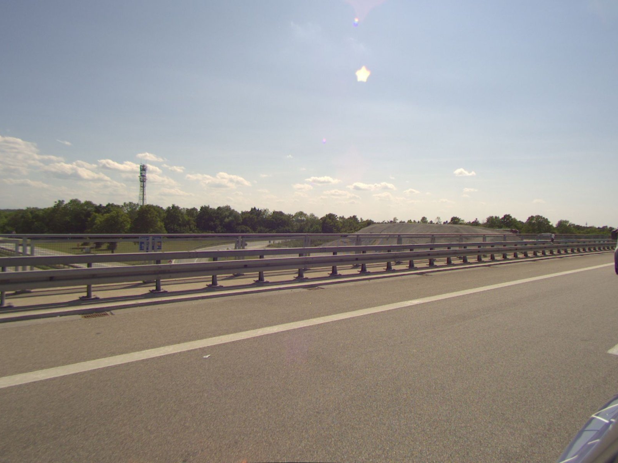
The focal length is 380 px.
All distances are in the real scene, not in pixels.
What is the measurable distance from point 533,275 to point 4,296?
14187 mm

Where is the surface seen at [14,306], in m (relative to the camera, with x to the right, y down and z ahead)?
(-5.03, 1.23, 6.39)

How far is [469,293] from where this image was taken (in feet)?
30.2

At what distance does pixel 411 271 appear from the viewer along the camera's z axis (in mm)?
12996

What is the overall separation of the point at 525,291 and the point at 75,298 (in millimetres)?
9952

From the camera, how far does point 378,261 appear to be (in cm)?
1248

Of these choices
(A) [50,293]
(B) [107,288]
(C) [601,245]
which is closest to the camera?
(A) [50,293]

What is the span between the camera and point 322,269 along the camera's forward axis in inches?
484

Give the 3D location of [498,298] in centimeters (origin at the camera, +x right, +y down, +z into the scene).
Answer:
(412, 140, 853)

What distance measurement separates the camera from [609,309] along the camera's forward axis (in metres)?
7.51

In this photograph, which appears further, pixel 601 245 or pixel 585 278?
pixel 601 245

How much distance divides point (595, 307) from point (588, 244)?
23.8 meters

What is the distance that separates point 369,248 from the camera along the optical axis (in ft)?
41.0

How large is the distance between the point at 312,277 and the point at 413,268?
4.56 metres

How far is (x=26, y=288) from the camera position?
6364 millimetres

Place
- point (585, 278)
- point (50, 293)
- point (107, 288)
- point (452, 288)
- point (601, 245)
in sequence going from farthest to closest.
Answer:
point (601, 245) → point (585, 278) → point (452, 288) → point (107, 288) → point (50, 293)

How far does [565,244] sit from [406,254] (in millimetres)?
16349

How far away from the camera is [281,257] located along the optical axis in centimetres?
1152

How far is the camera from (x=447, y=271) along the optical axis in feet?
45.3

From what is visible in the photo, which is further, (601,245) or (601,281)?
(601,245)

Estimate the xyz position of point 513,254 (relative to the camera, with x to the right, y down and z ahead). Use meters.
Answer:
(11.09, 1.19, 21.20)

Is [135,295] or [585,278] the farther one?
[585,278]

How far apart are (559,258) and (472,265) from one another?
8.97 m
